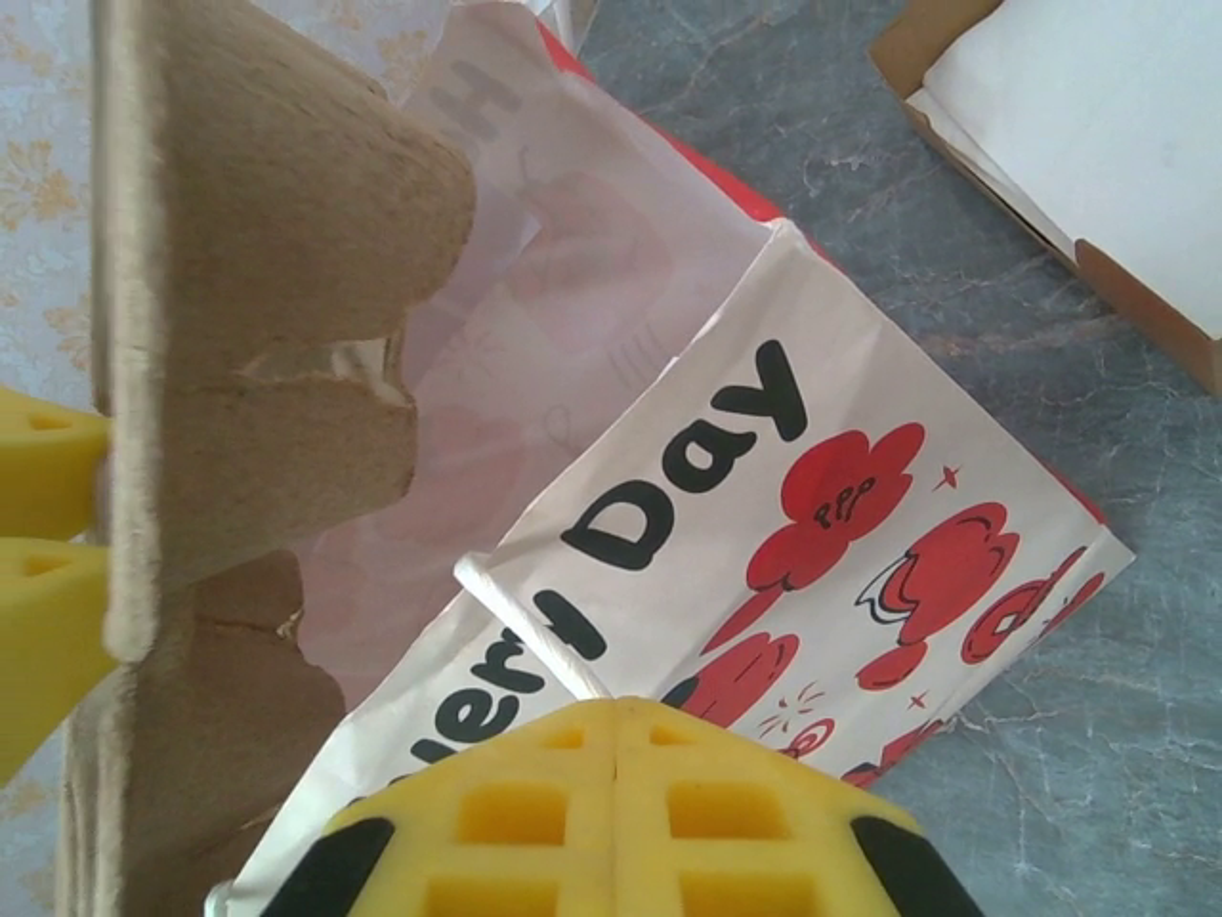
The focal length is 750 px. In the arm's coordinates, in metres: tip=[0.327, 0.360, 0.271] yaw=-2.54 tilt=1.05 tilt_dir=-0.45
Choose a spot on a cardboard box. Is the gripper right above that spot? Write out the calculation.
Cardboard box: pixel (1177, 333)
Going straight down, the gripper lands at: (1074, 753)
Offset right in the picture: about 0.066 m
Offset up in the picture: about 0.132 m
Picture right, in the arm's axes = (cos(yaw), sin(yaw)) = (cos(-2.54), sin(-2.54)) = (-0.824, -0.566)
Picture up, in the arm's axes = (-sin(yaw), cos(yaw)) = (0.566, -0.824)
Move = offset right * picture right + offset up * picture up = 0.066 * (-0.824, -0.566) + 0.132 * (0.566, -0.824) = (0.020, -0.146) m
Goal = tip + move = (0.327, 0.360) + (0.020, -0.146) = (0.347, 0.214) m
Distance to move = sqrt(0.020^2 + (-0.146)^2) = 0.147 m
Lined up (within 0.02 m)? 0.147 >= 0.02, so no
